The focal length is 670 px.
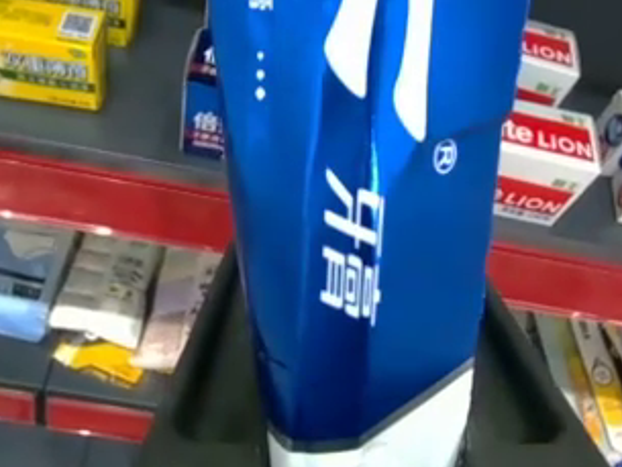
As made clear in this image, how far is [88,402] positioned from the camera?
0.707 metres

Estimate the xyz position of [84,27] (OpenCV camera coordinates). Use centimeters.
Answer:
(-12.4, -11.1, 36.4)

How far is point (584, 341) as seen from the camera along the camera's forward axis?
2.741 ft

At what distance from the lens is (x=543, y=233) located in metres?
0.406

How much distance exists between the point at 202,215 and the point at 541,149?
7.44 inches

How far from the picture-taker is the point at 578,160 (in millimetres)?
373

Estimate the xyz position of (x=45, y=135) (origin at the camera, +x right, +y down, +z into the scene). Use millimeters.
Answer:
(-150, -54, 371)

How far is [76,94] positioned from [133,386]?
42.8 centimetres

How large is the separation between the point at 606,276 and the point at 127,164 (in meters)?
0.289

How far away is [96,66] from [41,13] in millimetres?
39

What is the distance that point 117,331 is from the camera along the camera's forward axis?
0.714 m

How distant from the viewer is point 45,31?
1.169 feet

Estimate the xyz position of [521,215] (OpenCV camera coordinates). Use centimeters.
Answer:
(12.2, -1.0, 40.5)

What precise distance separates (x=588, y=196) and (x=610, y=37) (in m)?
0.210

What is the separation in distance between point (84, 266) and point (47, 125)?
39.9cm

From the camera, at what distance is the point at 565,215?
41.8 cm

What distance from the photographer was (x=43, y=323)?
0.705m

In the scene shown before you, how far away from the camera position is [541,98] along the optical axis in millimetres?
428
